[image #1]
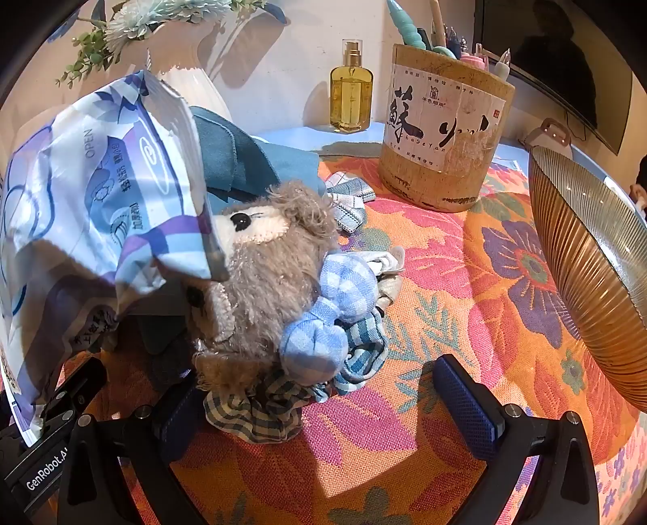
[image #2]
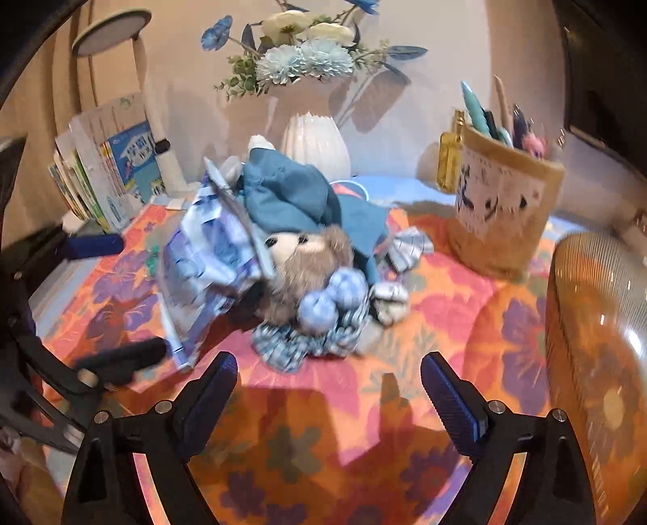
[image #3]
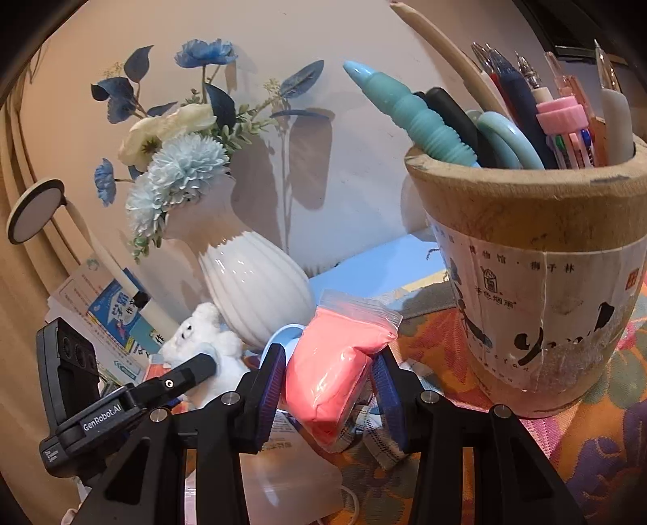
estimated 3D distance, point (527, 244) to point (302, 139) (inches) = 10.9
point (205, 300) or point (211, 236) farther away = point (205, 300)
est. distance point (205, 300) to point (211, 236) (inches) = 12.6
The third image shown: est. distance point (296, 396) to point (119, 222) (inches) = 21.0
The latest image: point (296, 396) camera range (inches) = 3.9
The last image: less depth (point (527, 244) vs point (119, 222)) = point (527, 244)
